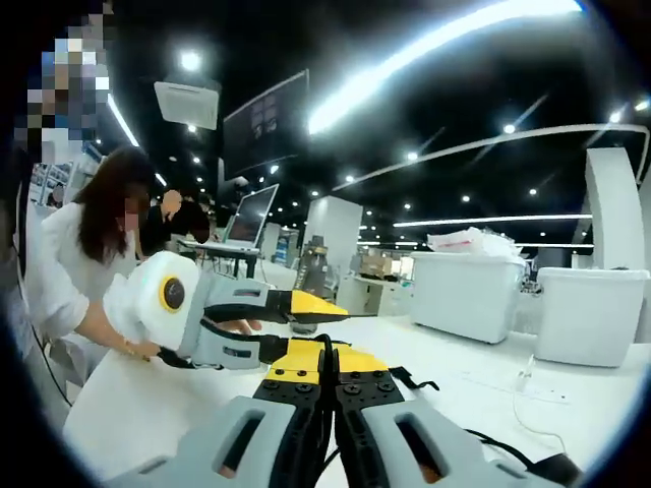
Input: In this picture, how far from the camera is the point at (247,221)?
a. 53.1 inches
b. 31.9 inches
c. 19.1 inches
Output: b.
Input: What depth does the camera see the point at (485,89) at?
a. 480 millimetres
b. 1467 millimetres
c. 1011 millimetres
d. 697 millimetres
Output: b.
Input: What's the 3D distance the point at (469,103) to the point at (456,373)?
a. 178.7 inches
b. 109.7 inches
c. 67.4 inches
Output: b.
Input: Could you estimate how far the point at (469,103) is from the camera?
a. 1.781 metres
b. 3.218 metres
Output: a.
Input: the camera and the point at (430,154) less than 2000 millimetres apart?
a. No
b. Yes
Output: a.
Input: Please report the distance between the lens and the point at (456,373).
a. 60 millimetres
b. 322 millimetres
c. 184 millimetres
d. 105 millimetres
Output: b.
